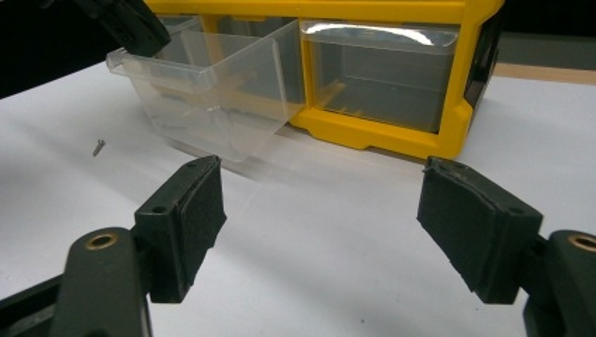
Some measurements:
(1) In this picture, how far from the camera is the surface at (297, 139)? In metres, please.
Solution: roughly 0.300 metres
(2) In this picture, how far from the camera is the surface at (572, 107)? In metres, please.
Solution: roughly 0.293 metres
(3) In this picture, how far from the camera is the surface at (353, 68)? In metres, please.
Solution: roughly 0.246 metres
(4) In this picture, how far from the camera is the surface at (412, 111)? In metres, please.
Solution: roughly 0.238 metres
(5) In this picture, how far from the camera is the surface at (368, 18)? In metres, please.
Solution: roughly 0.210 metres
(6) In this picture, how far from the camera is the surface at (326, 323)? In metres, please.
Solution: roughly 0.160 metres
